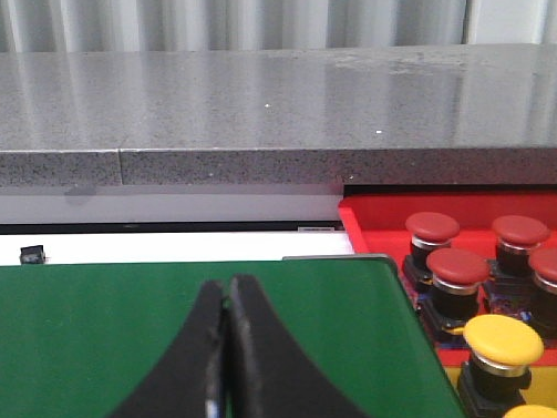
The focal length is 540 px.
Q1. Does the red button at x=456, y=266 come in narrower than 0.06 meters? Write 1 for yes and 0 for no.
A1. 1

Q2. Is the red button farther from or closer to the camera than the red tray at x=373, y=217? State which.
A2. Closer.

